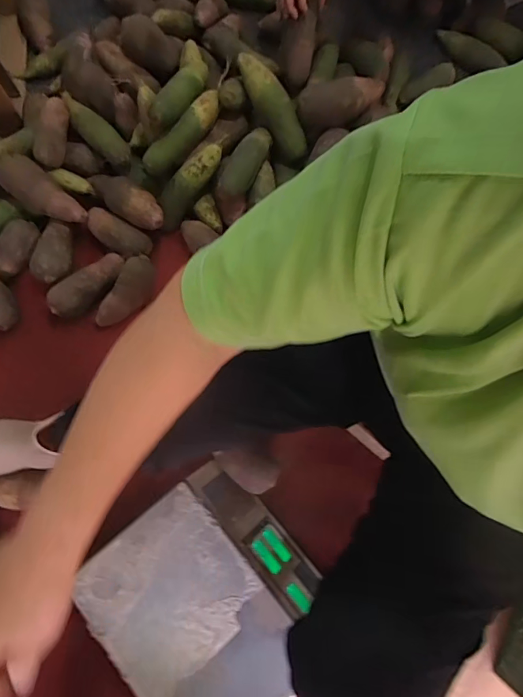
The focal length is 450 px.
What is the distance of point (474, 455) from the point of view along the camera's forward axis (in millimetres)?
286

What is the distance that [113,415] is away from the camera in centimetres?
31.9

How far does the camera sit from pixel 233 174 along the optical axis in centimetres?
85.4

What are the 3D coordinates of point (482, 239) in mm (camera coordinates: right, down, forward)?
(89, -44, 181)

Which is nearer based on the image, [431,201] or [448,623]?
[431,201]

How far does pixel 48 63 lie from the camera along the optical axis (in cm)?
102.8

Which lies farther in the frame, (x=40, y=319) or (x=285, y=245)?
(x=40, y=319)

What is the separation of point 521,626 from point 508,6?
4.519 feet

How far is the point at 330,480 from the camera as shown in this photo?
2.761 ft

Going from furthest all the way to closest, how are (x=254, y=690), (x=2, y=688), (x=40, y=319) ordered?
(x=40, y=319), (x=254, y=690), (x=2, y=688)

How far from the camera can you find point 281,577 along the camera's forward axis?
71.3 cm

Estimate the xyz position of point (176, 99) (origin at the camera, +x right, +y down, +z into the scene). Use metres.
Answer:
(-0.159, -0.466, 0.830)

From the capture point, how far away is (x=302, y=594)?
70.7cm

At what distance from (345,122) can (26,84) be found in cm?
74.3

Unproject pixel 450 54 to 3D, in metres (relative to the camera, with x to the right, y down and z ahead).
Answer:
(0.443, -0.691, 1.044)

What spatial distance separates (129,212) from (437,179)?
2.626 feet

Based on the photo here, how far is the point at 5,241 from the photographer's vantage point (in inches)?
34.90

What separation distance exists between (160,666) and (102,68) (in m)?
1.094

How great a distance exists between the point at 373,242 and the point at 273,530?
0.669 meters

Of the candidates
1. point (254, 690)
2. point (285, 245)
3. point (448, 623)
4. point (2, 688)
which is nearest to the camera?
point (285, 245)

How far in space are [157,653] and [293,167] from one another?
0.885 meters

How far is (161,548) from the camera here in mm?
680

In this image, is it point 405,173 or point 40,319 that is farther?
point 40,319
